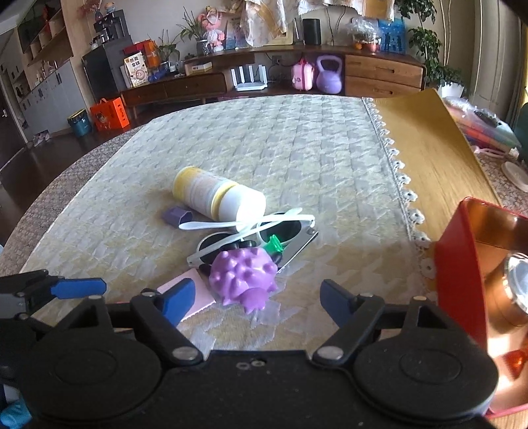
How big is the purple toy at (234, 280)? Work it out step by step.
Real span ~ 4.7 cm
Edges: (209, 280), (274, 280)
Apparent span = 274 - 209 = 65 px
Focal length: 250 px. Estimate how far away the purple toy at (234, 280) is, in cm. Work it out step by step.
Depth = focal length * real span / apparent span = 250 * 4.7 / 65 = 18.1 cm
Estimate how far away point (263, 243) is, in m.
0.23
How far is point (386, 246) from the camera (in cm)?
21.7
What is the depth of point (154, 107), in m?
2.10
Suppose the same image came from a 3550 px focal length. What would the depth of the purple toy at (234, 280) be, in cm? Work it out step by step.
Depth = focal length * real span / apparent span = 3550 * 4.7 / 65 = 256.7 cm
